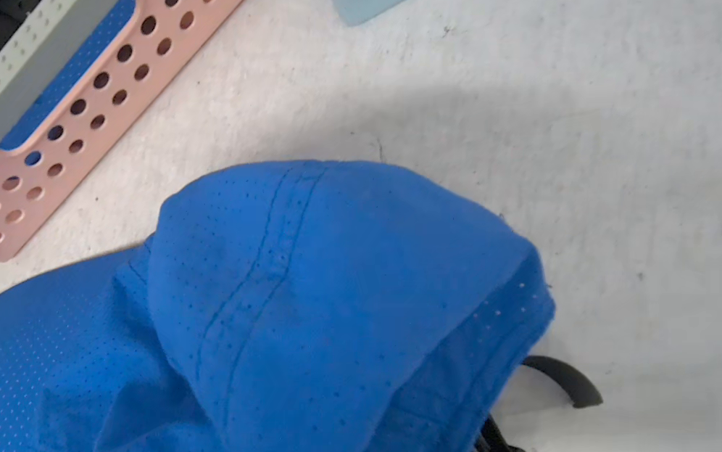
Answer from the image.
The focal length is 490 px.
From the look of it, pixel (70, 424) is 0.163 metres from the camera.
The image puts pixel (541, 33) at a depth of 0.231 metres.
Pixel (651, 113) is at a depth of 0.220 metres.
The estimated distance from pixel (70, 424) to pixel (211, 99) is 0.154 metres.
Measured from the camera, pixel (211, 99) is 0.238 metres away.
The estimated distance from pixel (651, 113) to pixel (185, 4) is 0.190 metres.
